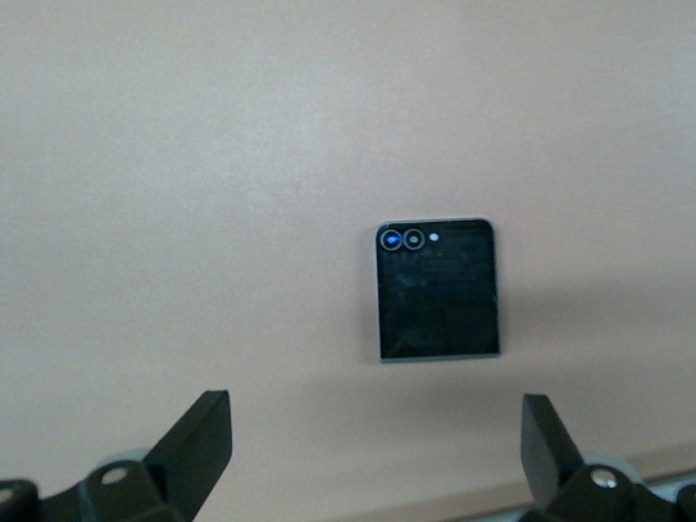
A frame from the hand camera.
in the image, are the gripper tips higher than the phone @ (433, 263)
No

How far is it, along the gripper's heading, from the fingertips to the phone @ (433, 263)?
0.135m

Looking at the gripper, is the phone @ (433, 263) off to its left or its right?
Right

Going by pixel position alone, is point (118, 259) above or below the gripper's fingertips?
Above

